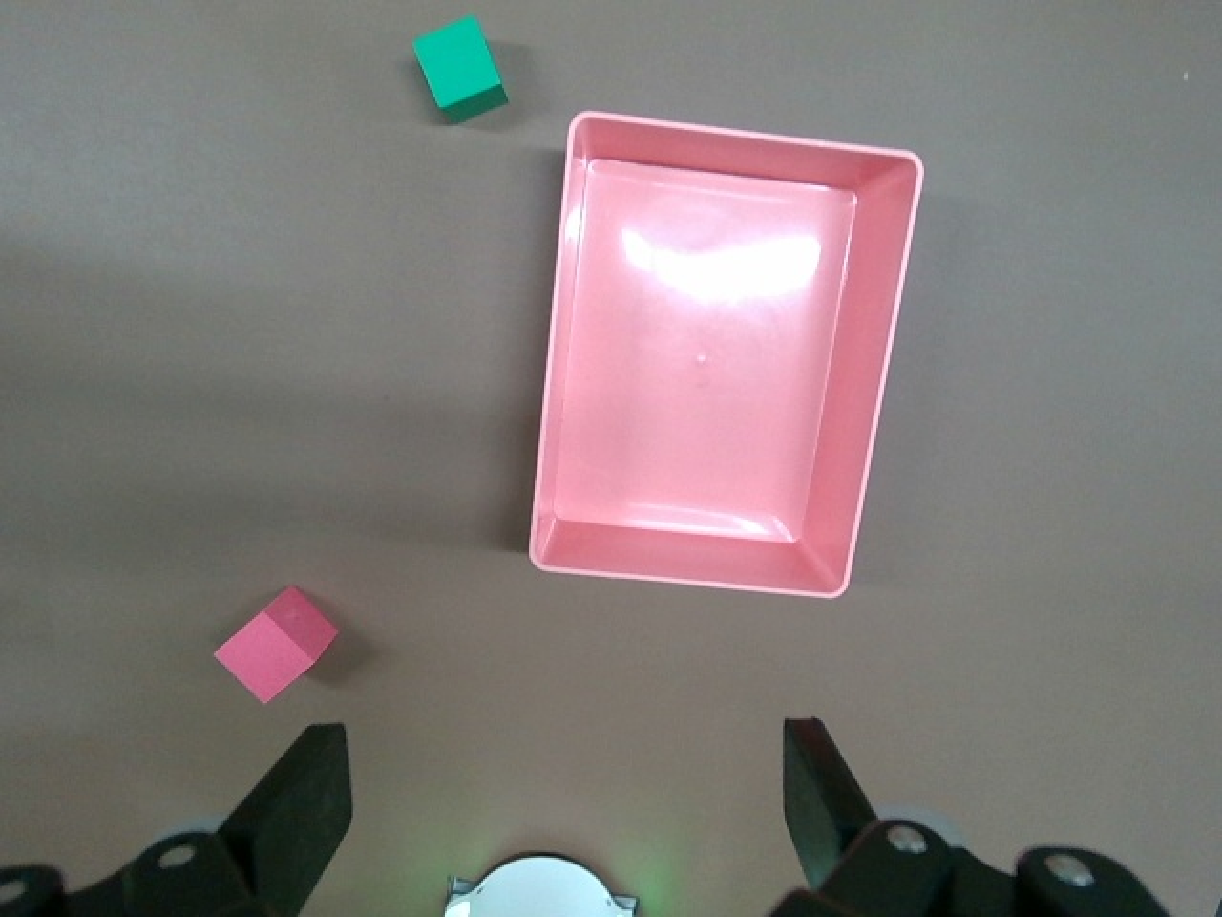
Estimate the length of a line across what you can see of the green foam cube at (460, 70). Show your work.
Real size: about 4.9 cm
Edge pixels: (427, 83), (491, 58)
Apparent size = sqrt((491 - 427)^2 + (83 - 58)^2) = 69 px
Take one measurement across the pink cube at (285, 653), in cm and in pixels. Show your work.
Real size: about 5.9 cm
Edge pixels: (253, 619), (303, 672)
Apparent size = sqrt((303 - 253)^2 + (672 - 619)^2) = 73 px
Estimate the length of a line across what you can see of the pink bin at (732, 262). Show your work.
Real size: about 32.5 cm
Edge pixels: (702, 583), (747, 133)
Apparent size = sqrt((747 - 702)^2 + (583 - 133)^2) = 452 px
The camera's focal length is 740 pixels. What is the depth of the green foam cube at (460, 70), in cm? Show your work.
Depth = focal length * real size / apparent size = 740 * 4.9 / 69 = 52.6 cm
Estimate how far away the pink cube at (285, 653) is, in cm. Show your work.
Depth = focal length * real size / apparent size = 740 * 5.9 / 73 = 59.8 cm
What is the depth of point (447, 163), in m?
0.58
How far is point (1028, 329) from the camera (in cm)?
61.6
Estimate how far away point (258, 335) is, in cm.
60.8
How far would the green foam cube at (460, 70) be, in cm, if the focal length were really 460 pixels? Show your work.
Depth = focal length * real size / apparent size = 460 * 4.9 / 69 = 32.7 cm
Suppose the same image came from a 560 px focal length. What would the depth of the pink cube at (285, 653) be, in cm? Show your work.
Depth = focal length * real size / apparent size = 560 * 5.9 / 73 = 45.3 cm
